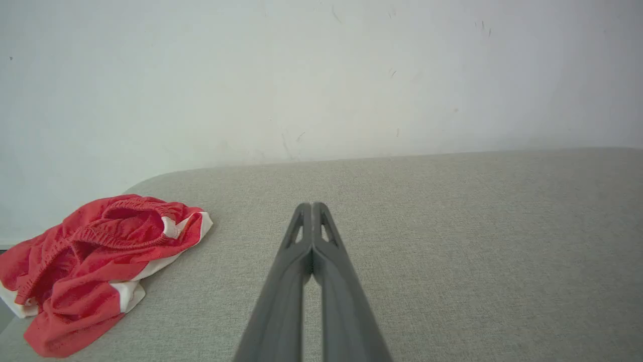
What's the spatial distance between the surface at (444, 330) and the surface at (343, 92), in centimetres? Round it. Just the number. 45
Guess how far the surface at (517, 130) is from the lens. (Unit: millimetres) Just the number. 604
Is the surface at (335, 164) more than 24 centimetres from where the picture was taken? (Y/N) Y
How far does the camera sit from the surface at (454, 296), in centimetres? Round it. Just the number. 21
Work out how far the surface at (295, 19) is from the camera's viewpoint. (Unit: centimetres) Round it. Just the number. 44
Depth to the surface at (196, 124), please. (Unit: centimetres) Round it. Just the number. 55
